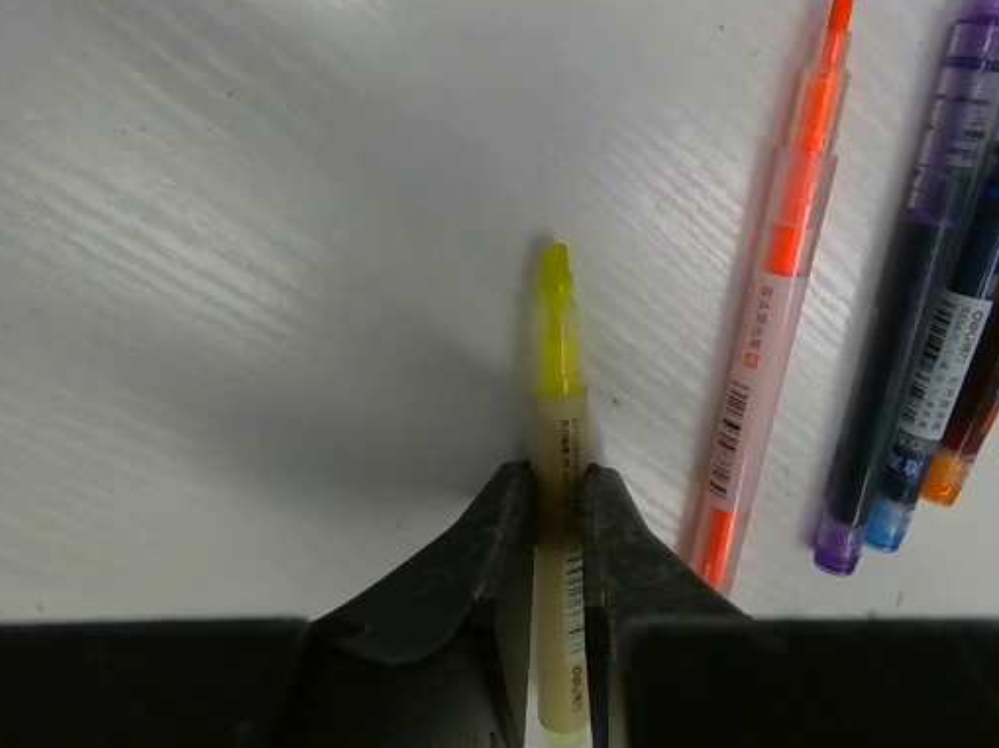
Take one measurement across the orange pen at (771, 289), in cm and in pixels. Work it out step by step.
Actual span ≈ 1.0 cm
Edges: (748, 284), (803, 297)
Apparent span = √((803 - 748)² + (297 - 284)²) = 57 px
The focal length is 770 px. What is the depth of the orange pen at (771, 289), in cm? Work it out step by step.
Distance from the camera = focal length · actual span / apparent span = 770 · 1.0 / 57 = 13.5 cm
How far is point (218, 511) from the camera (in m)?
0.140
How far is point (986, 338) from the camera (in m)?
0.152
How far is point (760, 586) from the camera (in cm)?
17.2
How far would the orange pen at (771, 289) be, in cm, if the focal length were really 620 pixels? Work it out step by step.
Distance from the camera = focal length · actual span / apparent span = 620 · 1.0 / 57 = 10.9 cm
